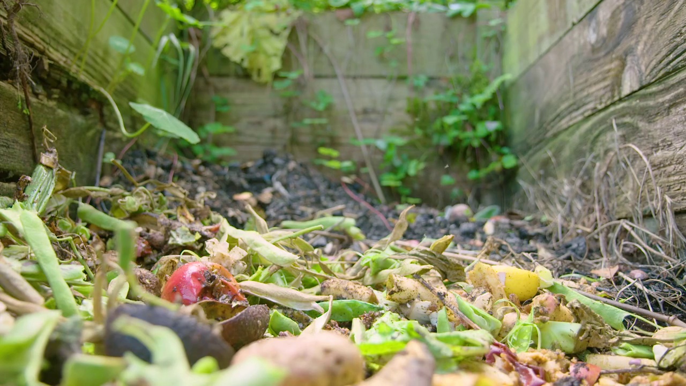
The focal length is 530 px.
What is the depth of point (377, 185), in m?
1.25
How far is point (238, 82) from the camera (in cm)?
126.1
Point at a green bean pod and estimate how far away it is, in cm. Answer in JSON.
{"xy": [48, 261], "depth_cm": 46.7}
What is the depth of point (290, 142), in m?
1.27
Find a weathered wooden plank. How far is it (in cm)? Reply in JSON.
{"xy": [366, 47], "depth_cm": 127.5}
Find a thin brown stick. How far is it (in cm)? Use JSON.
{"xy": [352, 117], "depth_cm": 127.1}
